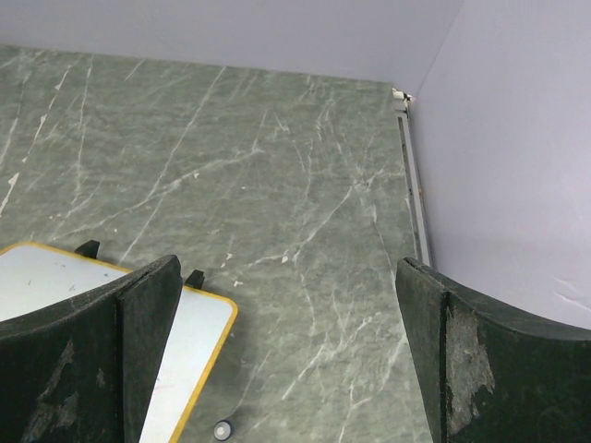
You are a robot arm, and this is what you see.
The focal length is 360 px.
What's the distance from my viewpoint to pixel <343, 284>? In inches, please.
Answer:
20.0in
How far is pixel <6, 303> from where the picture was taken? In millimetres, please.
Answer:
375mm
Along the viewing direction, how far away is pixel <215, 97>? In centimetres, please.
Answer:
64.7cm
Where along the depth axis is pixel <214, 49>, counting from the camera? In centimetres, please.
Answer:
65.8cm
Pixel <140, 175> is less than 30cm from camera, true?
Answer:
no
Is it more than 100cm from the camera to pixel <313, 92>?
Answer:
no
